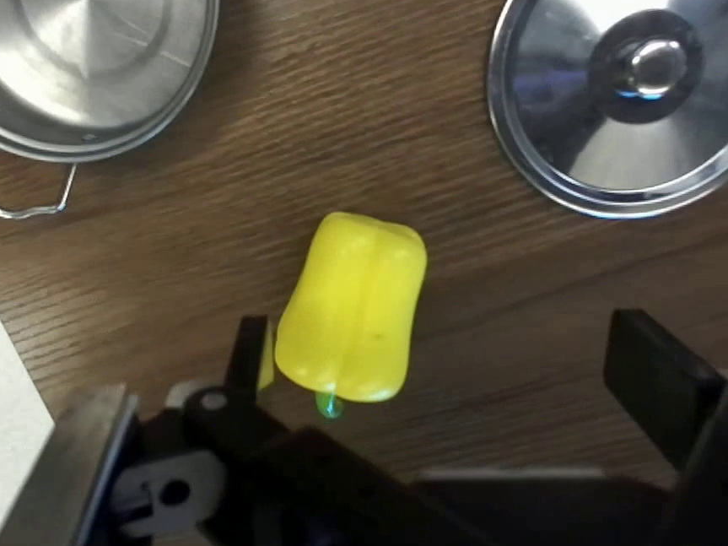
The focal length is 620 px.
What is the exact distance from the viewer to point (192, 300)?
23.8cm

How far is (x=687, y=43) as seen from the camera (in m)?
0.199

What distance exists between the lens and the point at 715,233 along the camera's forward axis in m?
0.224

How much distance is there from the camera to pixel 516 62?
0.203m

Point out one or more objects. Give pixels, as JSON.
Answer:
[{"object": "green stem", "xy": [328, 405]}]

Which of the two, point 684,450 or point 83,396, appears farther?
point 83,396

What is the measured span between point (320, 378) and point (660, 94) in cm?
14.4

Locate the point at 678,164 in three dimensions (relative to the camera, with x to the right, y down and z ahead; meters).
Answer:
(0.105, -0.037, 0.213)

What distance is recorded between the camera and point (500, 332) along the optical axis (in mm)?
239

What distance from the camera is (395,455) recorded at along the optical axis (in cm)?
25.8

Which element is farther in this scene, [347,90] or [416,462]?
[416,462]

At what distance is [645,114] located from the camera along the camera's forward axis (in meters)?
0.208

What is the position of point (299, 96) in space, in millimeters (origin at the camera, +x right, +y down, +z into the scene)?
(-22, -61, 213)

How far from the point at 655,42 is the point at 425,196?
87mm

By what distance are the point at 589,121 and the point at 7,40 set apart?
7.77 inches

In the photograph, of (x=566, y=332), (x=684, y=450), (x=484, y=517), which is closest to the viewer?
(x=484, y=517)

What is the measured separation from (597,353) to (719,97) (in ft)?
0.321

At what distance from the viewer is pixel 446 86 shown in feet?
0.691
